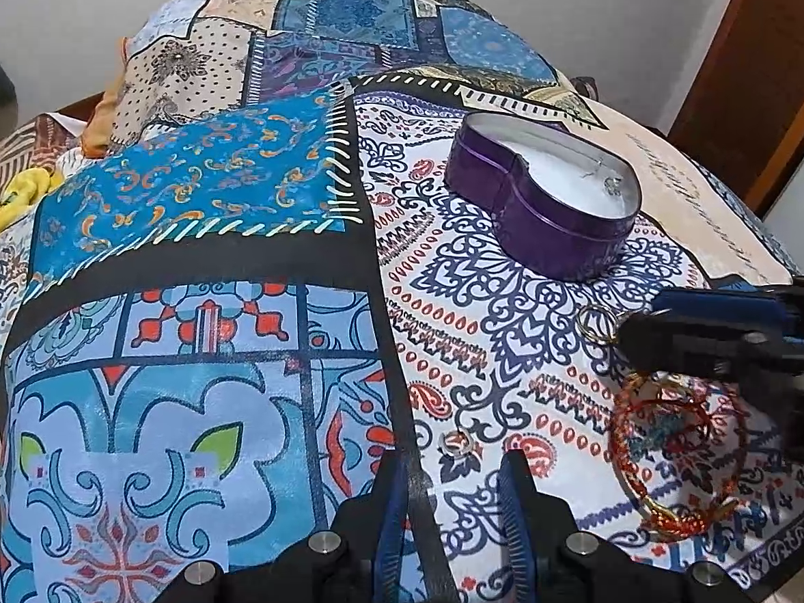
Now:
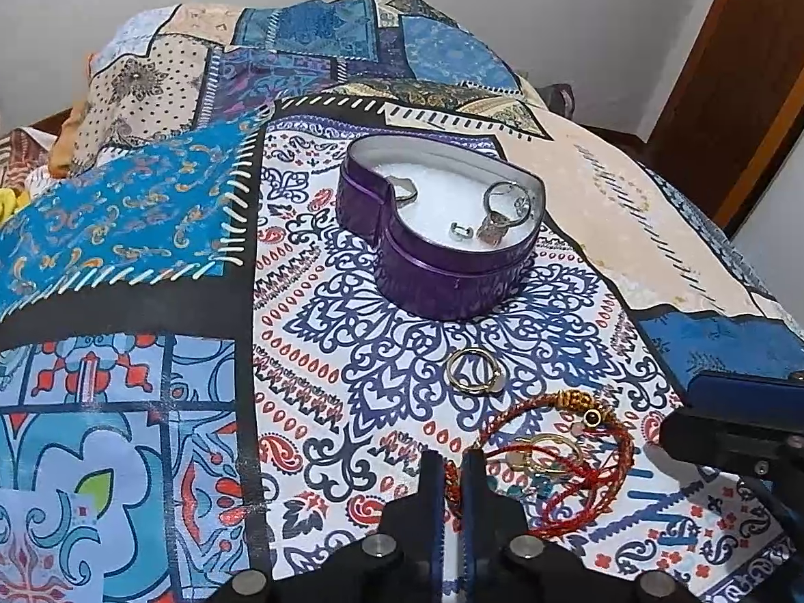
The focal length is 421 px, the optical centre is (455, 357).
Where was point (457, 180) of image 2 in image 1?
[550, 158]
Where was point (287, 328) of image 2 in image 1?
[415, 285]
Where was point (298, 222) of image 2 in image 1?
[403, 189]
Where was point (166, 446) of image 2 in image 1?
[307, 395]
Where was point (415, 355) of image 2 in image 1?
[548, 309]
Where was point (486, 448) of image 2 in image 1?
[619, 391]
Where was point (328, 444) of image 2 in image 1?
[476, 390]
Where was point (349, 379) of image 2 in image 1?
[489, 329]
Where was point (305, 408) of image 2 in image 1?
[447, 358]
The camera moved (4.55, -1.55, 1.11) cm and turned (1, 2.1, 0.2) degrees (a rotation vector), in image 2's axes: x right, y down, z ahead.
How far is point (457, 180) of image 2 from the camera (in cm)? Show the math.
In image 1: (550, 158)
Lens distortion: too large to triangulate
Estimated depth ≈ 20.2 cm
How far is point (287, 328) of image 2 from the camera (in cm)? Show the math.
In image 1: (415, 285)
Lens distortion: too large to triangulate
Estimated depth ≈ 16.2 cm
